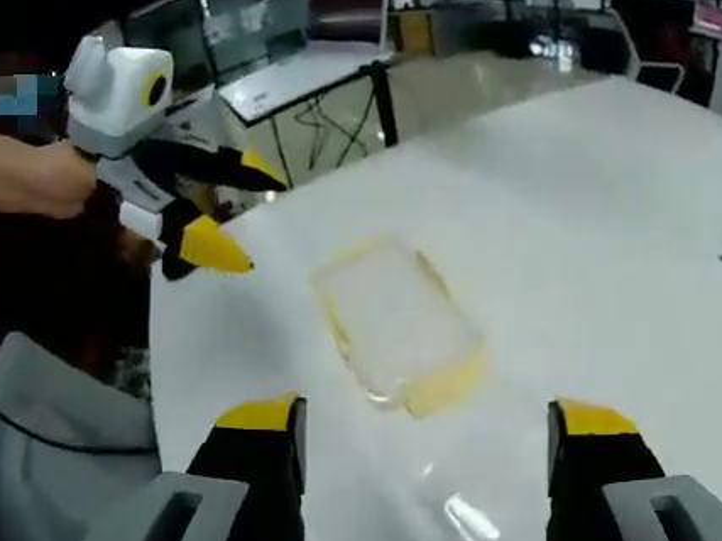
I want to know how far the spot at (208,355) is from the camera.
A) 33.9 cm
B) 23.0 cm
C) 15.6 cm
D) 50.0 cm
A
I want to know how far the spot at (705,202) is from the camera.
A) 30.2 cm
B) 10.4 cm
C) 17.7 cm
A
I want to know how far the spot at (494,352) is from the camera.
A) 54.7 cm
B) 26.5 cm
B
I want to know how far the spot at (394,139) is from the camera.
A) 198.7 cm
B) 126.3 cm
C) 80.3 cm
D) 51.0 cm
C
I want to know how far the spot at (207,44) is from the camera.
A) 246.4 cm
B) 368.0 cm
B
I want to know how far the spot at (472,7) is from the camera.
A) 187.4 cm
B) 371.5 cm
B
